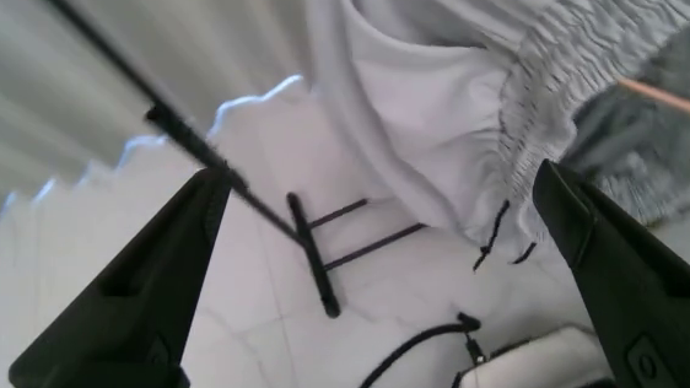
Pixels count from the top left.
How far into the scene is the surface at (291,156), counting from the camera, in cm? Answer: 135.2 cm
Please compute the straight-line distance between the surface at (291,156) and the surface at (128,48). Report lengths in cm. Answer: 56.8 cm
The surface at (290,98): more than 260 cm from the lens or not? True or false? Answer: false
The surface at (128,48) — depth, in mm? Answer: 1097 mm
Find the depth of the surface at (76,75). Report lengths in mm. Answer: 1168 mm
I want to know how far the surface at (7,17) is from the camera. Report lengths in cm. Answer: 96.9 cm
